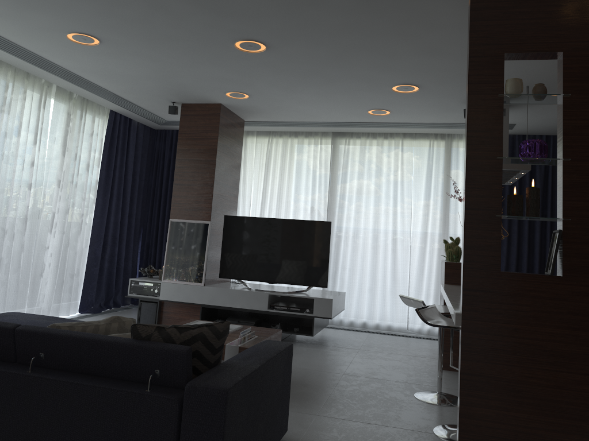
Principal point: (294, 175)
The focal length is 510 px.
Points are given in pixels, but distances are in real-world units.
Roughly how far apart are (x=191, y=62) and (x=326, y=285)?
104 inches

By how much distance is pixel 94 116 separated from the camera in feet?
20.3

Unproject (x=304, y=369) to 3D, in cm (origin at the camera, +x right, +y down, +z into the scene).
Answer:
(8, 162, 424)

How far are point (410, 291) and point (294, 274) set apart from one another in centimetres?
180

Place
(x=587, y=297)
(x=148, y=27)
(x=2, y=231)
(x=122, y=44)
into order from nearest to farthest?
(x=587, y=297) < (x=148, y=27) < (x=122, y=44) < (x=2, y=231)

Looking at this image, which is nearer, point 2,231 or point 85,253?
point 2,231

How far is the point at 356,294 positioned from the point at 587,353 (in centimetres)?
434

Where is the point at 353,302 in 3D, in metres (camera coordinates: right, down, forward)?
(0.76, 1.65, 6.58)

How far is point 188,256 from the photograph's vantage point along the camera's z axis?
560cm

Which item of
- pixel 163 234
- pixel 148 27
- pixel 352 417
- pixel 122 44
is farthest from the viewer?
pixel 163 234

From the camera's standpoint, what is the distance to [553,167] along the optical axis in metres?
6.16

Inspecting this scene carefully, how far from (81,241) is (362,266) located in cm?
349

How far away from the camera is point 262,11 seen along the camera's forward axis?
11.1 ft

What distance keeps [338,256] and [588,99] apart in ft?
14.8

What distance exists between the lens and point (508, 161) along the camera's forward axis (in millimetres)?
2619

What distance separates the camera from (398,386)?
3.91 m

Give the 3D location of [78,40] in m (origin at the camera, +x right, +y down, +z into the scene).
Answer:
(-1.75, -1.09, 4.12)

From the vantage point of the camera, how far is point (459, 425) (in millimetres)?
2438

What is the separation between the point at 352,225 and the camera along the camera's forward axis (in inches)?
265

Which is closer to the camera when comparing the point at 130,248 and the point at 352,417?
the point at 352,417

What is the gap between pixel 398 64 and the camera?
4172 millimetres

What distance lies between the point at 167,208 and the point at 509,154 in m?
4.65
